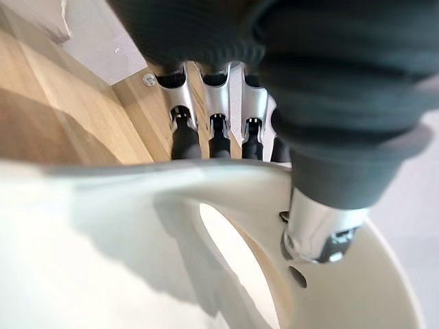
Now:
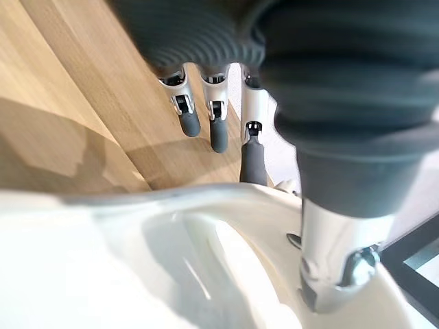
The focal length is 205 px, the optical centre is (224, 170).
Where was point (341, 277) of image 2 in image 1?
on the gripper
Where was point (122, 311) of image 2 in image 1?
out of view
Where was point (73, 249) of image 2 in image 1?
out of view
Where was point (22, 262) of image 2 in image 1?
out of view
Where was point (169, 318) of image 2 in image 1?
out of view
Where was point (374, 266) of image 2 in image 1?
on the gripper
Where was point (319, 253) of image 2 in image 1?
on the gripper
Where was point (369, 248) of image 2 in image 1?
on the gripper
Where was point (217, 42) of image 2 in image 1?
on the gripper
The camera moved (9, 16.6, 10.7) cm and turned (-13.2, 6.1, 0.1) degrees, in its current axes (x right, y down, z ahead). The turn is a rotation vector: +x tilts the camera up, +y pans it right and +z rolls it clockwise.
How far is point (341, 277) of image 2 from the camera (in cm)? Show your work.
In image 1: it moves with the camera, so can't triangulate
Estimated depth: about 6.6 cm
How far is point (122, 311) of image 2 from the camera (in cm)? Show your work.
In image 1: out of view, so can't triangulate
Estimated depth: about 7.9 cm
